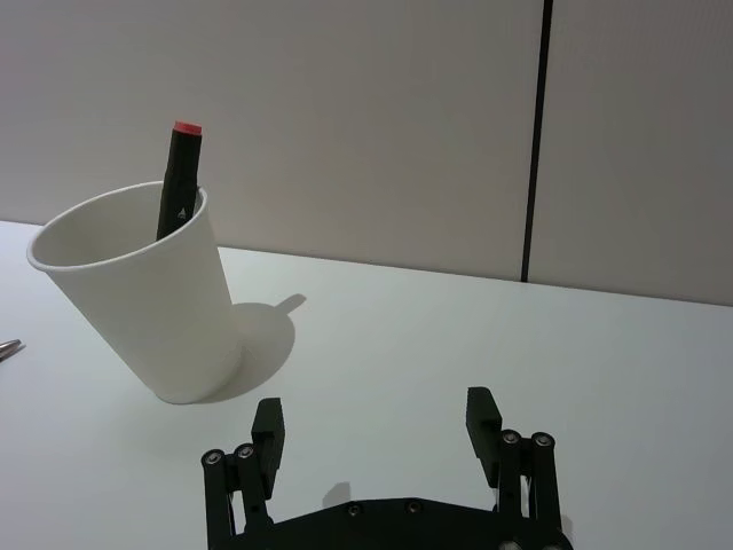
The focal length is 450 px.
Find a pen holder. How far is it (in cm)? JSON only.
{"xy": [154, 297], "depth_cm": 22.6}
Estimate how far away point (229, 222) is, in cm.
41.4
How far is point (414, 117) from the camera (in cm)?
27.9
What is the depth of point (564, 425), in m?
0.223
